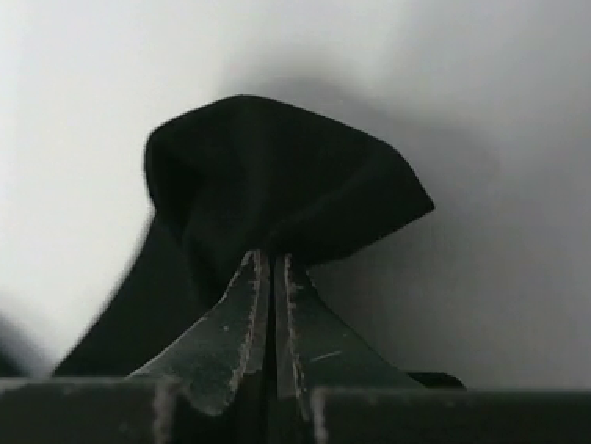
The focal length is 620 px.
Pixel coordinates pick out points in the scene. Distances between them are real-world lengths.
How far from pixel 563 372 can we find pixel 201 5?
0.150 m

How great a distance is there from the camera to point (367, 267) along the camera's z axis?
160mm

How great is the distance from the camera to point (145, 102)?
0.703 feet

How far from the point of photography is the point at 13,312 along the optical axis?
268 mm

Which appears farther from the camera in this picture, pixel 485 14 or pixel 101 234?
pixel 101 234

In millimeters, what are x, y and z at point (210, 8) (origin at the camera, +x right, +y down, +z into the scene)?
(-27, -68, 195)

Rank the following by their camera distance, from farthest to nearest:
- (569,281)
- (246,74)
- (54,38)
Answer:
(54,38)
(246,74)
(569,281)

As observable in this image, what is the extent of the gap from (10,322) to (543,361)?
0.747 feet

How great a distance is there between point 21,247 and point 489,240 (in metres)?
0.205

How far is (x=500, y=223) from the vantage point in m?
0.139

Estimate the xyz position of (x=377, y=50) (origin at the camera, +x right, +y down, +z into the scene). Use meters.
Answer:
(0.021, -0.044, 0.159)

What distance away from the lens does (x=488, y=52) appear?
142 mm

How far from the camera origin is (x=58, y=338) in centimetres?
24.7

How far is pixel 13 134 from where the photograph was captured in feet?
0.881

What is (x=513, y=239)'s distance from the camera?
138 mm

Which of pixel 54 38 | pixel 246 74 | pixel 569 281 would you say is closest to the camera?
pixel 569 281

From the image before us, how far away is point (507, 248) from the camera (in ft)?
0.455

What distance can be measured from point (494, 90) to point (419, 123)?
0.76 inches

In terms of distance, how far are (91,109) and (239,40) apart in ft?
0.256

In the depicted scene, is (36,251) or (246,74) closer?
(246,74)

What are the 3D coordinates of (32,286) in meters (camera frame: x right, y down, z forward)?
(-0.113, 0.028, 0.258)

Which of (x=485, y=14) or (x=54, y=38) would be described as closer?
(x=485, y=14)

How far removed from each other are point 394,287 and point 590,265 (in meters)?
0.046
